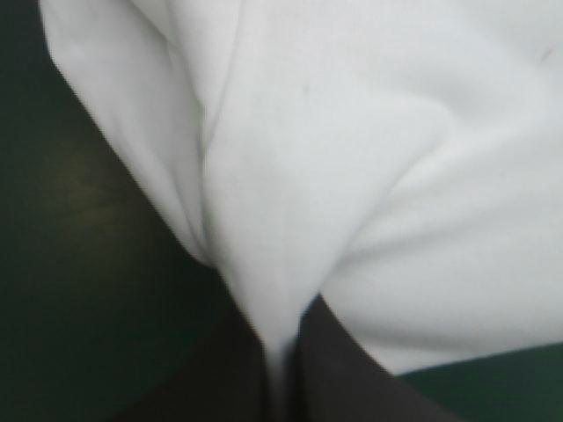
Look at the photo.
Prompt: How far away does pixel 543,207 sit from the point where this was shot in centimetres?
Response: 16.6

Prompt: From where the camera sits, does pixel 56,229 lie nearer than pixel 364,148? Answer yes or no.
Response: no

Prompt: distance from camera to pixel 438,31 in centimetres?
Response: 15.4

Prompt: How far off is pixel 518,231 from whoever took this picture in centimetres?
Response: 16.6

